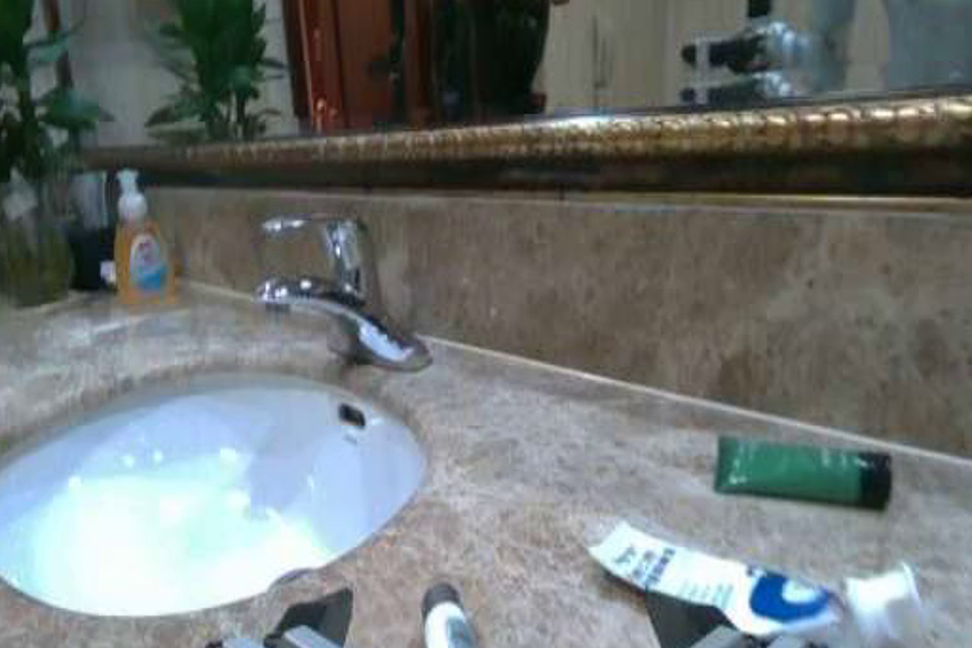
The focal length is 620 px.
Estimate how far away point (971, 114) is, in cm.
35.1
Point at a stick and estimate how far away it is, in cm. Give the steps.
Pixel: (447, 629)
Opposite edges: (425, 636), (471, 626)
Size in pixels = √((471 - 425)² + (636 - 626)²) = 47 px
Actual size ≈ 2.2 cm
Distance = focal length · actual size / size in pixels = 620 · 2.2 / 47 = 29.0 cm
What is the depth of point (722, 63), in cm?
105.6
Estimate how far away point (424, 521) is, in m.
0.41
